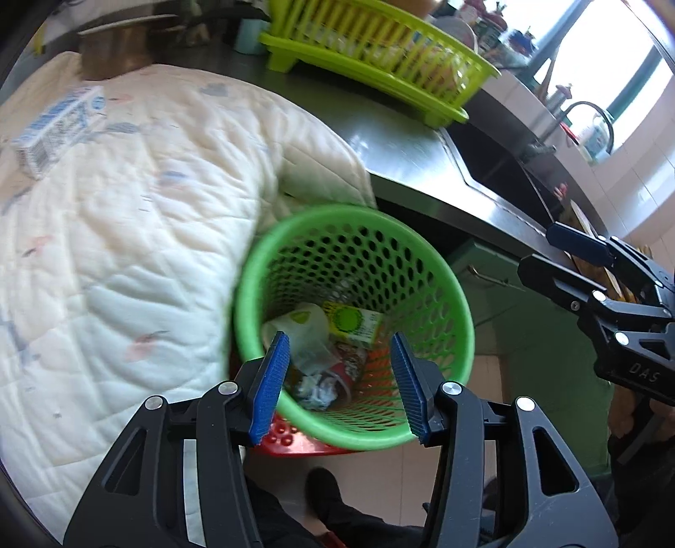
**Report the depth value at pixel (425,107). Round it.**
The distance between the lens and pixel (425,107) is 37 cm.

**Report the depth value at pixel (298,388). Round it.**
The distance between the lens and pixel (298,388) is 34 cm.

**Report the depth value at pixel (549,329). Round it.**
The distance between the lens and pixel (549,329) is 79 cm.

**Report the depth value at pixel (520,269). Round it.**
The distance between the lens and pixel (520,269) is 11 cm.

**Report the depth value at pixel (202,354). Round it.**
The distance between the lens and pixel (202,354) is 13 cm.

